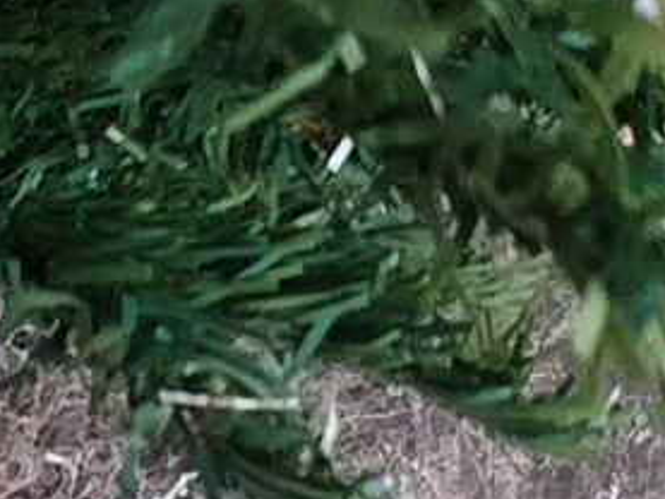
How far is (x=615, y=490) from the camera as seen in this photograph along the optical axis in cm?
56.8

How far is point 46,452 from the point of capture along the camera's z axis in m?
0.298

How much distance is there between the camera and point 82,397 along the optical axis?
319 mm

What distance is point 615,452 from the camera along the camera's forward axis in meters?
0.593

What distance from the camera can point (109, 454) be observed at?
31.6 centimetres

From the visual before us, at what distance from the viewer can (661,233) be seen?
0.085 meters

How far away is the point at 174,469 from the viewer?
0.334 m

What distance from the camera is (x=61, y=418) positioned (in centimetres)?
30.8
